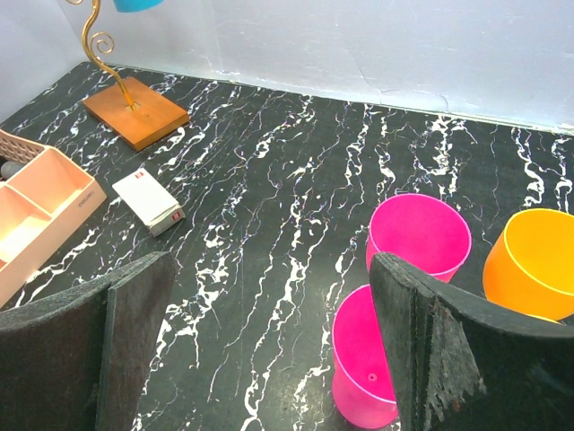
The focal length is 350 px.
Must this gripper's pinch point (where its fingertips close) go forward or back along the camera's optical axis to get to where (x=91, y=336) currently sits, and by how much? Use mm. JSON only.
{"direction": "back", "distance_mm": 62}

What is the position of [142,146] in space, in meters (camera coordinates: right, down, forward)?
(-0.264, -0.130, 0.636)

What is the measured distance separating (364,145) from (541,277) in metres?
0.35

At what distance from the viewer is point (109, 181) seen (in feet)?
1.95

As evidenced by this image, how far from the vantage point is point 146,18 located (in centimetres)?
75.2

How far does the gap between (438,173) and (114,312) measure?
54.8cm

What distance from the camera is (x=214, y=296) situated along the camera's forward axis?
1.481ft

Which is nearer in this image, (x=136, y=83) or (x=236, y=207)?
(x=236, y=207)

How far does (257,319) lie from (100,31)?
79.3cm

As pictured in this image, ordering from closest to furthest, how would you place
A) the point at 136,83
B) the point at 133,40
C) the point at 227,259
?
the point at 227,259
the point at 136,83
the point at 133,40

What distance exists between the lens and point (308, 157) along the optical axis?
0.60 meters

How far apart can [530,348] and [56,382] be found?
9.1 centimetres

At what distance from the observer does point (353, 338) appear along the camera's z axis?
312 millimetres

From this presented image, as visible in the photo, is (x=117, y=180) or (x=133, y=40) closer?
(x=117, y=180)

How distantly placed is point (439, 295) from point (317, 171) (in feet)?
1.62

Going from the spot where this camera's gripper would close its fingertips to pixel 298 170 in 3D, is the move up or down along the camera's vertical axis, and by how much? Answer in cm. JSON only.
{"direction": "up", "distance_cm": 9.7}

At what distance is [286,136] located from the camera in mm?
637

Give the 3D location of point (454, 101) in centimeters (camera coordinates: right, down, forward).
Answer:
(31.0, -21.9, 65.2)

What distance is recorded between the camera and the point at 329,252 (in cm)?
48.0

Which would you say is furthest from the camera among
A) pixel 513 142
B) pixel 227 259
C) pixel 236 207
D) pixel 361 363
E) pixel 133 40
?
pixel 133 40

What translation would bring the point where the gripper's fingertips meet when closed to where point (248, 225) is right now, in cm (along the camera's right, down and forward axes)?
(-4.9, -0.7, 36.8)

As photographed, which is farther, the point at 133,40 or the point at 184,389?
the point at 133,40

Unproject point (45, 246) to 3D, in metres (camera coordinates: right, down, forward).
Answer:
(-0.343, 0.039, 0.494)

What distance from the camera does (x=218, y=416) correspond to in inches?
14.43

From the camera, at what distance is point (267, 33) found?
68.1 cm

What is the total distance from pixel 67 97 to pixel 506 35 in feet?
2.82

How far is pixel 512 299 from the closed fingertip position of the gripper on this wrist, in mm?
247
